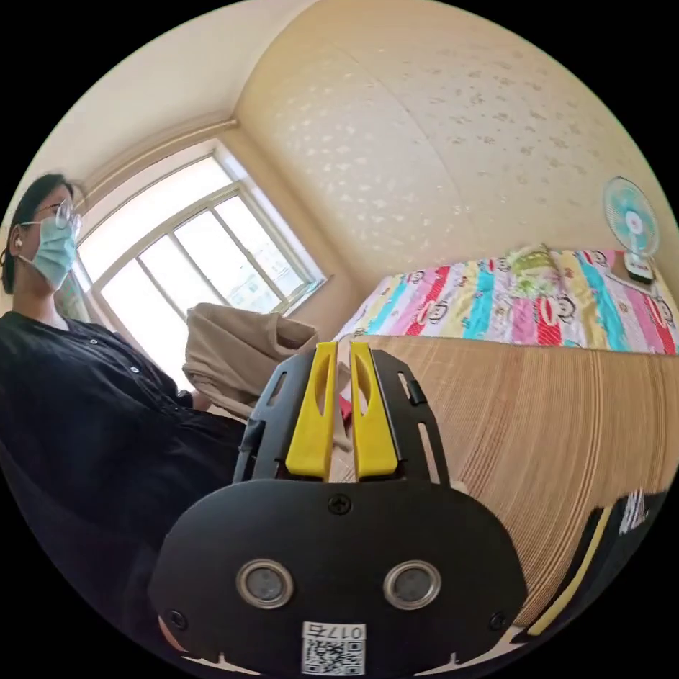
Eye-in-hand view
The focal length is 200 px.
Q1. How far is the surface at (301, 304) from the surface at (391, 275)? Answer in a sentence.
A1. The segment joining the surface at (301, 304) and the surface at (391, 275) has a length of 1.15 m.

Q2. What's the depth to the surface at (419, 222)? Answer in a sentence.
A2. The depth of the surface at (419, 222) is 1.70 m.

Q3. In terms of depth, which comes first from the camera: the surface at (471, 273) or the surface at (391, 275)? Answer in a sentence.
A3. Of the surface at (471, 273) and the surface at (391, 275), the lower depth value goes to the surface at (471, 273).

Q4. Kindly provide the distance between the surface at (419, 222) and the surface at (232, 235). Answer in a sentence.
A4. Going straight from the surface at (419, 222) to the surface at (232, 235) covers 2.14 m.

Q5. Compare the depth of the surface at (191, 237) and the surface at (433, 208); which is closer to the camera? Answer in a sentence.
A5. Comparing the surface at (191, 237) and the surface at (433, 208), the smaller distance from the camera belongs to the surface at (433, 208).

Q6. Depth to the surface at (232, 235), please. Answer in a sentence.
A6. The surface at (232, 235) sits 2.13 m from the camera.

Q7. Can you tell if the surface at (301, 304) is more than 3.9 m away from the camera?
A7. no

